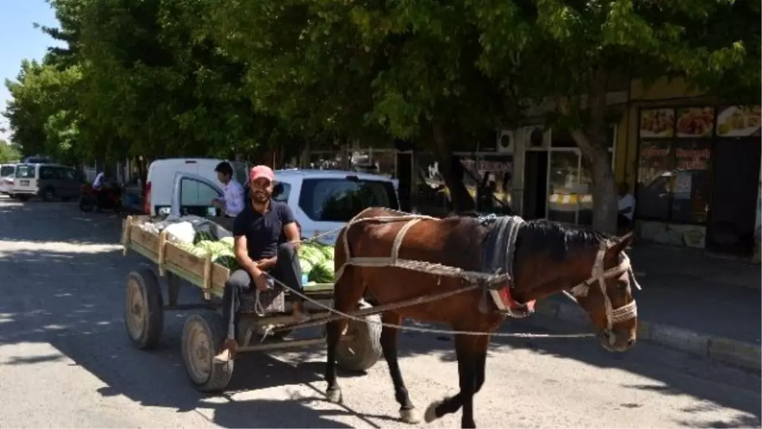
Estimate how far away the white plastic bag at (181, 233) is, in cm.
787.1
